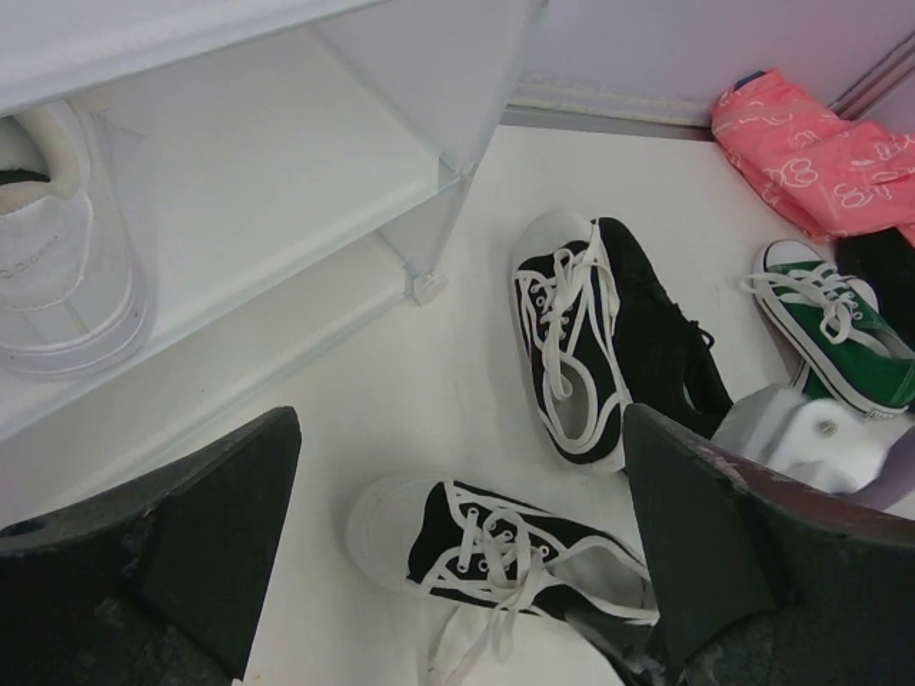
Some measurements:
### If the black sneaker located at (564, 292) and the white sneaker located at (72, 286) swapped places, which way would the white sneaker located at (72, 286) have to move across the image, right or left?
right

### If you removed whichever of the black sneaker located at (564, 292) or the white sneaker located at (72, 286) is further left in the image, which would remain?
the black sneaker

